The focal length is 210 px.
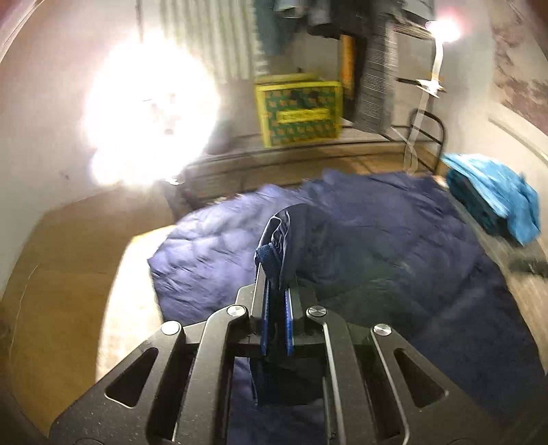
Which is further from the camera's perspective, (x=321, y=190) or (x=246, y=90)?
(x=246, y=90)

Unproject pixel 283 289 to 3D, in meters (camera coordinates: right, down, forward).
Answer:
(0.004, 0.036, 0.101)

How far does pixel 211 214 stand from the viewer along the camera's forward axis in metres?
0.434

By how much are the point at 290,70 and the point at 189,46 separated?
501mm

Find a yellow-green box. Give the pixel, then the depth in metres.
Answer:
(299, 109), 0.763 metres

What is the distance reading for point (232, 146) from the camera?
95.2 centimetres

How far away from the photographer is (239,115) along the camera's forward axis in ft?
2.818

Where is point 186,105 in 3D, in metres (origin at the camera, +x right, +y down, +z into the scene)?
(-0.206, -0.255, 0.407)

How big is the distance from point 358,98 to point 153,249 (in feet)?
2.727

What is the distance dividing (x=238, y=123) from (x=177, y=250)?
716mm

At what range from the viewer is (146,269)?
1.214ft

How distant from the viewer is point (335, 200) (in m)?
0.405

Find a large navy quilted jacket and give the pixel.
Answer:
(376, 232)

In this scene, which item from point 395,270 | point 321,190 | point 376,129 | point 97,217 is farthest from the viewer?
point 97,217

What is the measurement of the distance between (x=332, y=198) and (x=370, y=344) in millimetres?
371

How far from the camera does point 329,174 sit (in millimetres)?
498

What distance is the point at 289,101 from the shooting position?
0.739 metres

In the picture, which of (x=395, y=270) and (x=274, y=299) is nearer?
(x=274, y=299)

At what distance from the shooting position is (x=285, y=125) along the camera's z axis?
800 mm
